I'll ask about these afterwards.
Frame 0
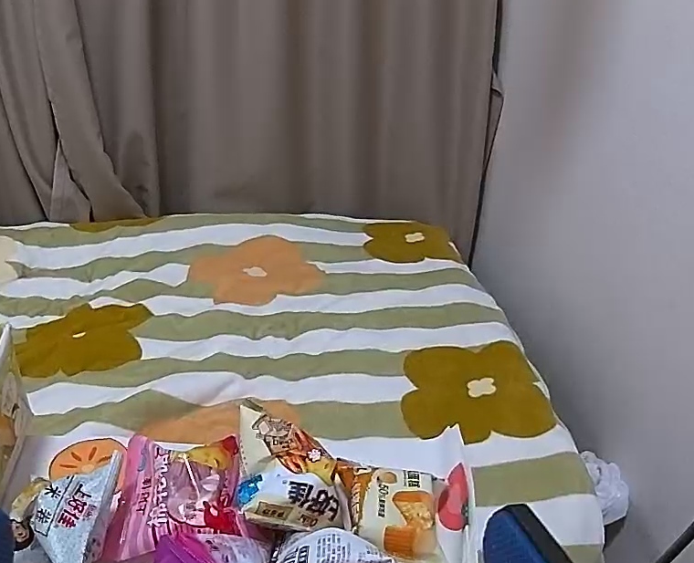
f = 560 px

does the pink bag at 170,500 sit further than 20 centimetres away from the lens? yes
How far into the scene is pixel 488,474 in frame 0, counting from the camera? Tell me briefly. 73.3 centimetres, roughly.
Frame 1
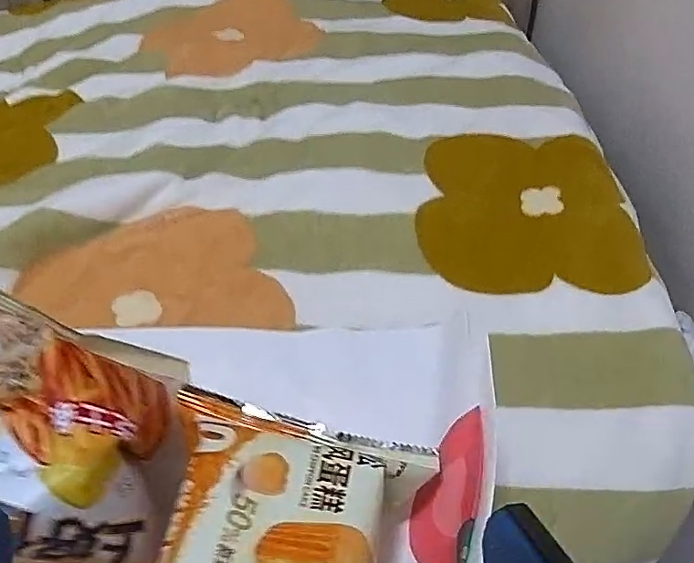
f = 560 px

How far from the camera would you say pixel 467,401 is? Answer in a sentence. Its depth is about 22.4 centimetres.
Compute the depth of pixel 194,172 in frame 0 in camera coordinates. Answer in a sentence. It's roughly 154.0 centimetres from the lens.
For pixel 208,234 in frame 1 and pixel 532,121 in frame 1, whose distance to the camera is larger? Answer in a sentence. I'd go with pixel 532,121 in frame 1.
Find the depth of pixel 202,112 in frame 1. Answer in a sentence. Pixel 202,112 in frame 1 sits about 67.4 centimetres away.
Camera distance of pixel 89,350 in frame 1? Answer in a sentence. I'd say 17.9 centimetres.
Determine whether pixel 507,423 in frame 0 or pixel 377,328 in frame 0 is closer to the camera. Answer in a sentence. That's pixel 507,423 in frame 0.
